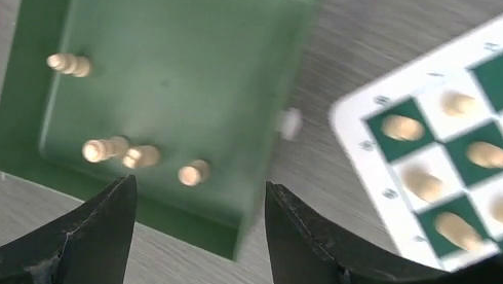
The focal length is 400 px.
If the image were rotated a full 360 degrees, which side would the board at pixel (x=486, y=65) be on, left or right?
right
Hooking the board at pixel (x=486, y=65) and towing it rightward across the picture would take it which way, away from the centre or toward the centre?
away from the centre
